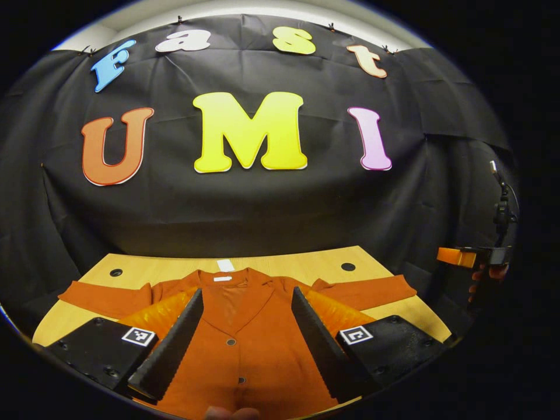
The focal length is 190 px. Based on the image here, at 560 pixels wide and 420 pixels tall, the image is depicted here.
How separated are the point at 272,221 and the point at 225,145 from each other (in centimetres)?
30.2

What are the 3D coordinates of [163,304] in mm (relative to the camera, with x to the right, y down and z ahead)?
(-74, 71, 90)

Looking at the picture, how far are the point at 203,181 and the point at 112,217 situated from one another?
373 millimetres

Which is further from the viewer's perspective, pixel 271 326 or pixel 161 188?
pixel 161 188

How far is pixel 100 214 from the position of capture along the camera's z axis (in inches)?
17.03

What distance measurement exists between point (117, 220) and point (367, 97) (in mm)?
1050

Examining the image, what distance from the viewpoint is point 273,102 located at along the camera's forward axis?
484 mm

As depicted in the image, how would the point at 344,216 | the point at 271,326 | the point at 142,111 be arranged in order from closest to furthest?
1. the point at 271,326
2. the point at 142,111
3. the point at 344,216

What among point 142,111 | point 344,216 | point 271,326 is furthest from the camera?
point 344,216

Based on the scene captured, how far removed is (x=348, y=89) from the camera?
0.518 m

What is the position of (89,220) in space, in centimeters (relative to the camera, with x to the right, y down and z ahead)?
(-72.3, 4.2, 43.2)

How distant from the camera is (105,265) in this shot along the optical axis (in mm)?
440

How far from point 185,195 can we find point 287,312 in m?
0.462

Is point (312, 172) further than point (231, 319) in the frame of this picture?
Yes

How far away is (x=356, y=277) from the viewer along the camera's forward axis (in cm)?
53.8

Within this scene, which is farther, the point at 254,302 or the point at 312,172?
the point at 312,172

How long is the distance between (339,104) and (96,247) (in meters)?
1.150

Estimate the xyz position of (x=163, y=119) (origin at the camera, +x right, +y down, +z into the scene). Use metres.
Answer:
(-0.337, -0.321, 0.422)

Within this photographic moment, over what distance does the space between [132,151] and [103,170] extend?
138 millimetres

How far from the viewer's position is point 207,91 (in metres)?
0.431

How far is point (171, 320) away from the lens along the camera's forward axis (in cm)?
7.5

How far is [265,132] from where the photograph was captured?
503 mm

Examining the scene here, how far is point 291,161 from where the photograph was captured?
1.780 ft
